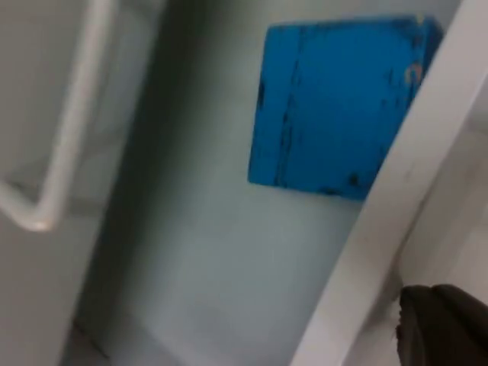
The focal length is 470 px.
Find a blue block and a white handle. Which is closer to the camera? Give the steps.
Blue block: pixel (341, 81), depth: about 17.0 cm
White handle: pixel (40, 216), depth: about 11.9 cm
Comparison: 11.9 < 17.0
Closer to the camera: white handle
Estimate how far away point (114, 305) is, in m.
0.268
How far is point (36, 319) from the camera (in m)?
0.161
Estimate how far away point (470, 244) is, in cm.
16.9
